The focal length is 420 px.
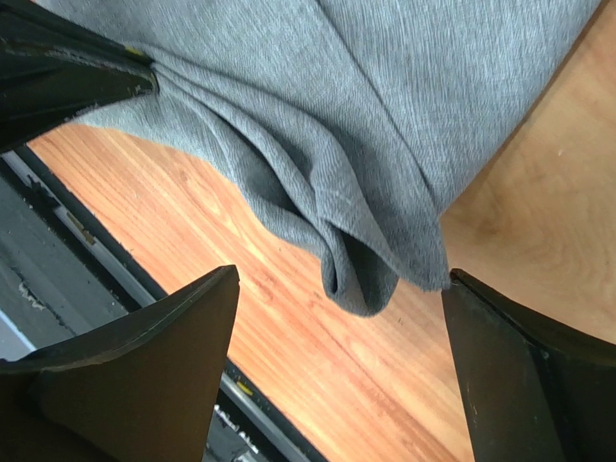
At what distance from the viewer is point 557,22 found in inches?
4.62

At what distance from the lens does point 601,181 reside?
12.9 cm

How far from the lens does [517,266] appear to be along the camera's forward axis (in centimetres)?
15.0

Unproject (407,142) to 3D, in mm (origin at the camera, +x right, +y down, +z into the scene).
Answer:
(36, -32, 147)

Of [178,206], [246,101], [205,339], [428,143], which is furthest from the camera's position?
[178,206]

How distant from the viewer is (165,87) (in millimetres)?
192

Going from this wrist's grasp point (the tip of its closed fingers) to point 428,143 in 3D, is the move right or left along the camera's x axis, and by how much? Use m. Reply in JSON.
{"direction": "right", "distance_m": 0.032}

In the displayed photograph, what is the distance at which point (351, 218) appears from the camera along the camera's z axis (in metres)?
0.14

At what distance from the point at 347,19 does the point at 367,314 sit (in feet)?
0.36

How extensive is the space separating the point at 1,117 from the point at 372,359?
0.621 ft

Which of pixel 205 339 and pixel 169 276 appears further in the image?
pixel 169 276

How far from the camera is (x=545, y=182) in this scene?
0.450 feet

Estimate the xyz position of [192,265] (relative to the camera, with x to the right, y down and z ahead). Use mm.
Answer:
(-63, 19, 236)

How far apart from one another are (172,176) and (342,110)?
10.8cm

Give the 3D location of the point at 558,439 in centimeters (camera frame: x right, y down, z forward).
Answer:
(4.2, 3.5, 6.6)

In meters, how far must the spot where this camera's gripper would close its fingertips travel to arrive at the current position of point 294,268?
0.06

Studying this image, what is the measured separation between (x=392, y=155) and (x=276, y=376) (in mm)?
145

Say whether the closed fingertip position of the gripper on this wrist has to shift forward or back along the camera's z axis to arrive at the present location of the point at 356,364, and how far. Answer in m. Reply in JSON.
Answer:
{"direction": "forward", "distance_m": 0.053}

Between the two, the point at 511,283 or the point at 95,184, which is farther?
the point at 95,184

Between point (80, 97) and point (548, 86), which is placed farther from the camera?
point (80, 97)

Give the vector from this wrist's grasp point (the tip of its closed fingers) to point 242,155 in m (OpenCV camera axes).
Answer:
(-0.037, -0.047, 0.019)

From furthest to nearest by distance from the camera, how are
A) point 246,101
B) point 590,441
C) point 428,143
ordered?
1. point 246,101
2. point 428,143
3. point 590,441

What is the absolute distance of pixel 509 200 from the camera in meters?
0.14

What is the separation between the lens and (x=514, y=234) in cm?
14.7

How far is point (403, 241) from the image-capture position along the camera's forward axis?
0.490 feet

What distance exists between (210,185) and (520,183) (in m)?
0.14

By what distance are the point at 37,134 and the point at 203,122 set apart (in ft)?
0.22
